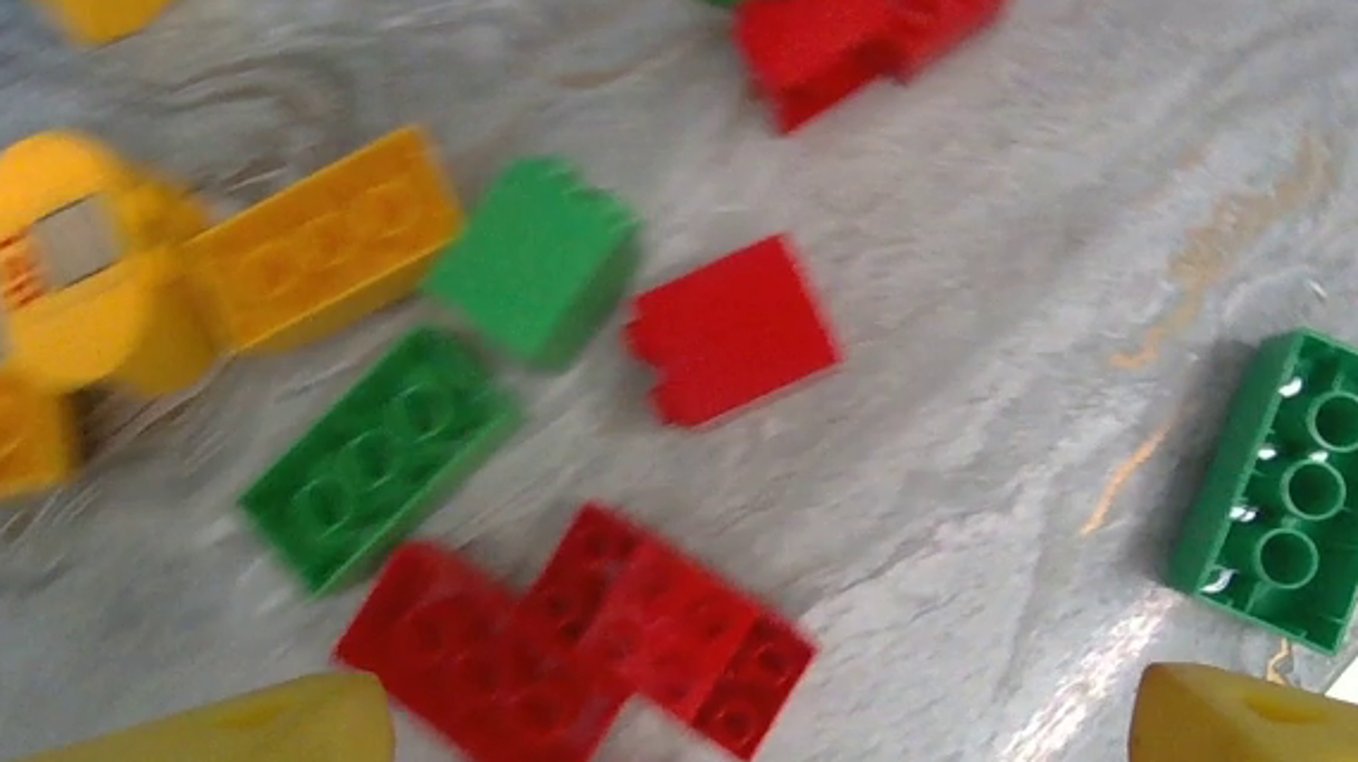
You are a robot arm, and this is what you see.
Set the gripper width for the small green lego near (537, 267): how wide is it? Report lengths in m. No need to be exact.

0.04 m.

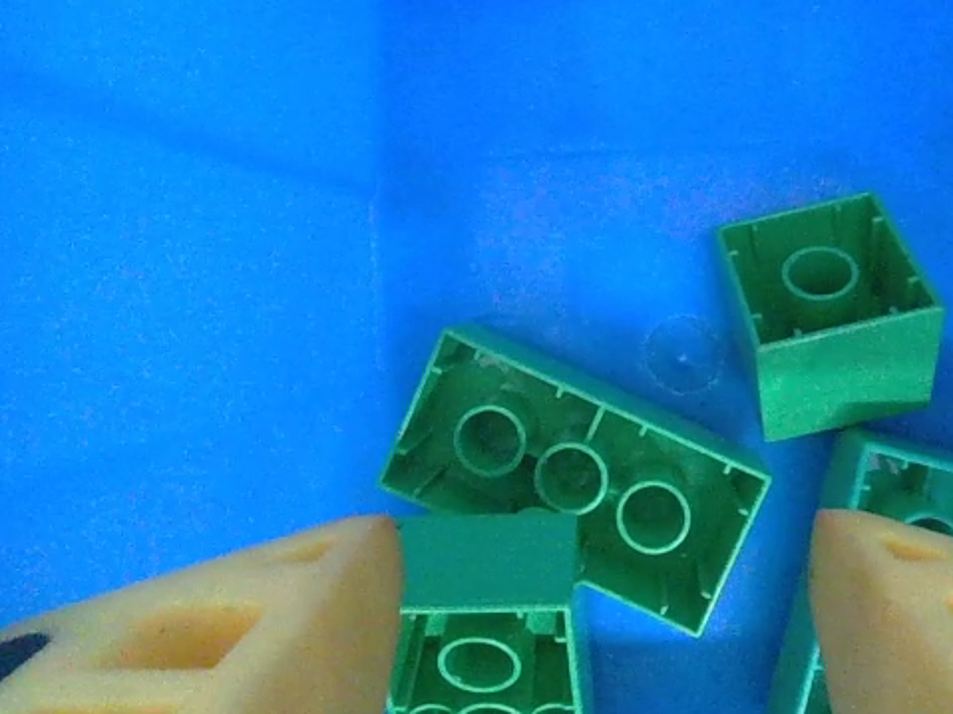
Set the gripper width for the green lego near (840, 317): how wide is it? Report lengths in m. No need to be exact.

0.03 m.

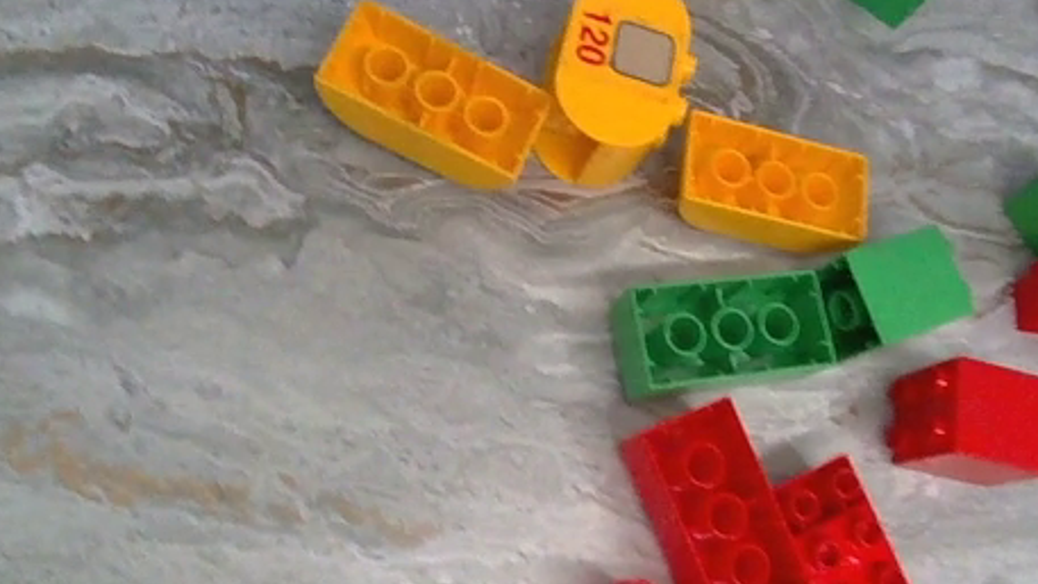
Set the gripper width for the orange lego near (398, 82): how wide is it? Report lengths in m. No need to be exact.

0.04 m.

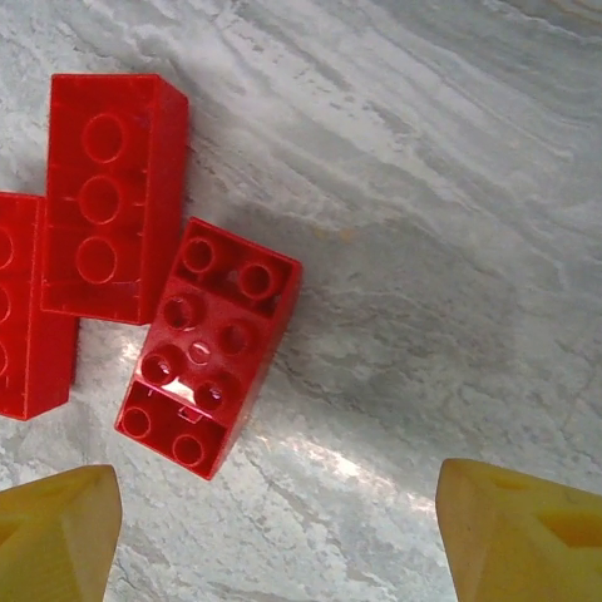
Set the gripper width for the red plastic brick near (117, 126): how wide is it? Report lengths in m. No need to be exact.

0.04 m.

